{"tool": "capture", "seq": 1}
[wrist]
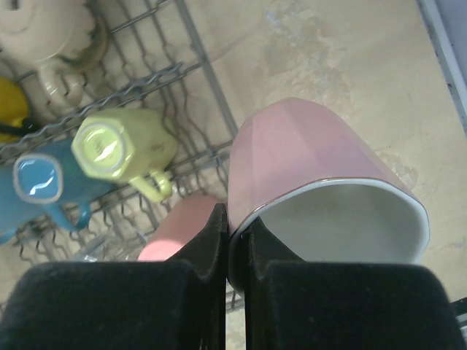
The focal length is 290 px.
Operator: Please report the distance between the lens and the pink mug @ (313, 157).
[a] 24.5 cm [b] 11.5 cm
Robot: [b]
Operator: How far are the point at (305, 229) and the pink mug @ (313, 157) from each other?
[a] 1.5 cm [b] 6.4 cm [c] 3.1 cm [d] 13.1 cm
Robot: [b]
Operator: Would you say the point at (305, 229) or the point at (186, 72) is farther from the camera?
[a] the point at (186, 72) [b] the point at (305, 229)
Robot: [a]
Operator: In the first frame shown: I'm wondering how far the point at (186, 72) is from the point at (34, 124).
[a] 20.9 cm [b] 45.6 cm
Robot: [a]
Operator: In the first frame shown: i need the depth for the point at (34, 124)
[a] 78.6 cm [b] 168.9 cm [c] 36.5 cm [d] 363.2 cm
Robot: [c]
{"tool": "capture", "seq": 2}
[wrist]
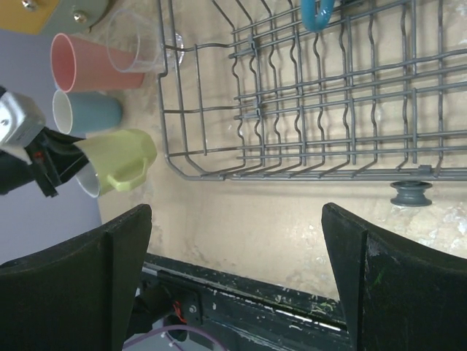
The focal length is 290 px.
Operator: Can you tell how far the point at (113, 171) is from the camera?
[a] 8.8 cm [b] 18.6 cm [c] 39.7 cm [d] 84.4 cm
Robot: [c]
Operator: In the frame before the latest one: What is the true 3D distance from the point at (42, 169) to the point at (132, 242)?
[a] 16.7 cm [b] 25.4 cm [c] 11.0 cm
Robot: [a]
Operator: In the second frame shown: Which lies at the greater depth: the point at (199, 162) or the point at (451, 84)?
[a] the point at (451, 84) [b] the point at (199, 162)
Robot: [b]
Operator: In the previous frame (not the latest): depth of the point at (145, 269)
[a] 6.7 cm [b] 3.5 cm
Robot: [b]
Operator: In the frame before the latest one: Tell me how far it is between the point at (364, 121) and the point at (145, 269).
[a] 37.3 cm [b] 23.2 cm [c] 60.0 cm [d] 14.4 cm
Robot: [a]
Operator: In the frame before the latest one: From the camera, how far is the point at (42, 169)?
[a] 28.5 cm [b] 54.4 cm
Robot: [a]
